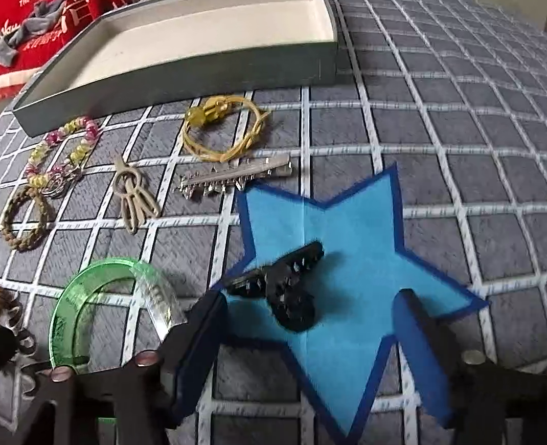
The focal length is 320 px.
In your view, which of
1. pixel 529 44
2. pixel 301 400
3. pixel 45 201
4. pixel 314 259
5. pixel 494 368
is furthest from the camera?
pixel 529 44

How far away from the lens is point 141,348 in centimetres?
12.3

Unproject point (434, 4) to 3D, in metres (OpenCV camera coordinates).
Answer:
(0.208, -0.295, 0.307)

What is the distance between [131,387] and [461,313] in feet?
0.41

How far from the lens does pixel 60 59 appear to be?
0.26 m

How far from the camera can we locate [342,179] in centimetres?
15.8

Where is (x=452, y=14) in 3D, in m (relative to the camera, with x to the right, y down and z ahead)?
(0.221, -0.270, 0.290)

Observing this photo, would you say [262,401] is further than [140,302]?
No

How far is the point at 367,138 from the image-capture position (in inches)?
6.80

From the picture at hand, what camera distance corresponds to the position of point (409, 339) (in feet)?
0.31

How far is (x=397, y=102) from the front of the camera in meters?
0.19

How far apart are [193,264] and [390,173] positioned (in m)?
0.11

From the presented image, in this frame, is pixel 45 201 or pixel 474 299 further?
pixel 45 201

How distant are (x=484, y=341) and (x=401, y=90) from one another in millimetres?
173

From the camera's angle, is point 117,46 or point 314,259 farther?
point 117,46

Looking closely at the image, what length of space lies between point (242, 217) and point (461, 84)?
0.20 metres

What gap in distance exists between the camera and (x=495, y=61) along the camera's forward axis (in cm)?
22.0

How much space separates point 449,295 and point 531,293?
47 mm

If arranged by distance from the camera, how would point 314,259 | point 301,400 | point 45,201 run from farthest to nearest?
point 45,201 → point 314,259 → point 301,400

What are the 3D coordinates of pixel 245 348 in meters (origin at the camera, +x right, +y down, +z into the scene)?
(-0.012, 0.050, 0.119)

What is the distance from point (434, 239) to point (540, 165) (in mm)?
109

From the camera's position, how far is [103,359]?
12.0cm

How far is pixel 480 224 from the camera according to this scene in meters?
0.13
